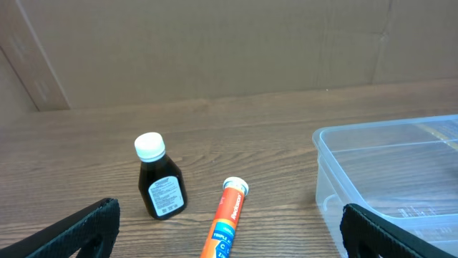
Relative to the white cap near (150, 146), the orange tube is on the right in the image.
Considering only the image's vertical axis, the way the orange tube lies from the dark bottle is down.
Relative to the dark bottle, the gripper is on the right.
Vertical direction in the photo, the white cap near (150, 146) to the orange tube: down.
